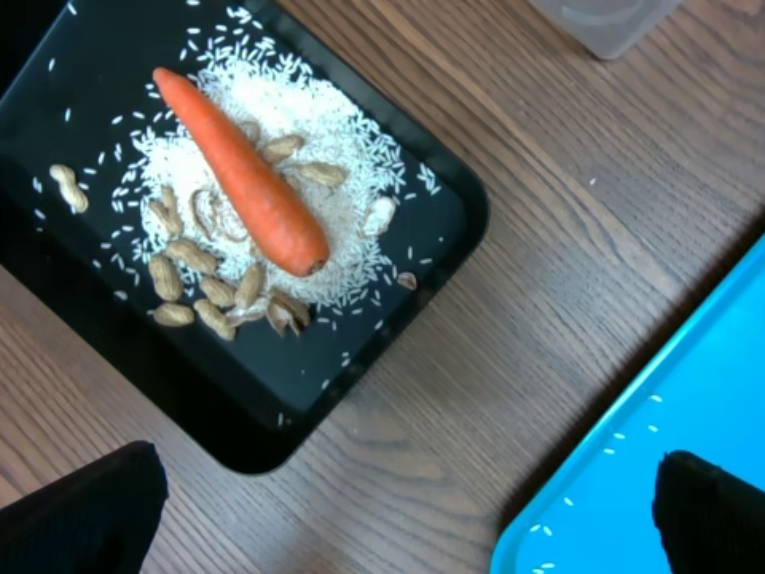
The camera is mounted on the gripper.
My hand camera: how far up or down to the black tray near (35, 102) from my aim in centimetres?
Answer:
Up: 4.0 cm
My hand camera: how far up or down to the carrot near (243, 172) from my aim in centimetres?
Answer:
Up: 1.4 cm
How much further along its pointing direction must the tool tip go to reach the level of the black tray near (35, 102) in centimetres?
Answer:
22.8 cm
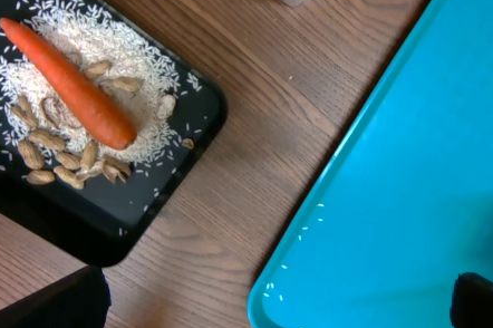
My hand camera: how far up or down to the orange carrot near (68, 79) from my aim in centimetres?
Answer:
Up: 0.5 cm
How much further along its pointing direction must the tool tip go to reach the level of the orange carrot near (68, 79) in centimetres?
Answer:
20.5 cm
